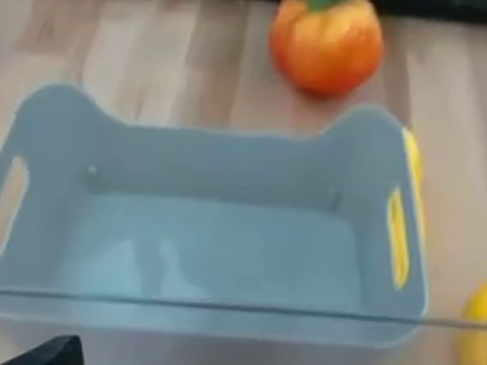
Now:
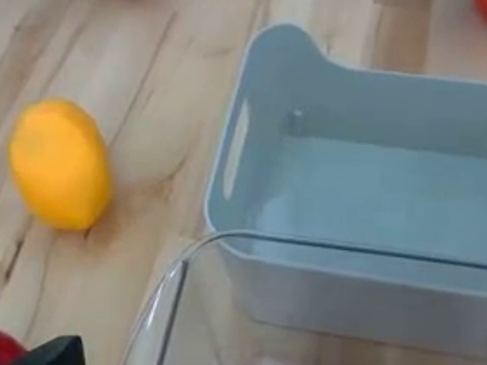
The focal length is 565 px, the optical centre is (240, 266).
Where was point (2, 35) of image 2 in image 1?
out of view
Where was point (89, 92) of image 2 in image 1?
out of view
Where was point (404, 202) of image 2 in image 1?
[202, 251]
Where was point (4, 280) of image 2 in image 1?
out of view
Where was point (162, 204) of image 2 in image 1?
out of view
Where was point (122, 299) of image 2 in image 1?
out of view
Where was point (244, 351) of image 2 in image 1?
out of view
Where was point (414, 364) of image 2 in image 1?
out of view
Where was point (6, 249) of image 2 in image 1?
out of view
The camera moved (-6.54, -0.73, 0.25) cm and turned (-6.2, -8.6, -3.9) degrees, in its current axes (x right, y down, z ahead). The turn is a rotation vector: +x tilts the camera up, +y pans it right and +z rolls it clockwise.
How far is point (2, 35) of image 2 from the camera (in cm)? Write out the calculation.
Same point in image 1: out of view, so can't triangulate
Estimated depth ≈ 40.9 cm
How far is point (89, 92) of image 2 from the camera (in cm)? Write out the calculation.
Same point in image 1: out of view, so can't triangulate
Estimated depth ≈ 37.9 cm
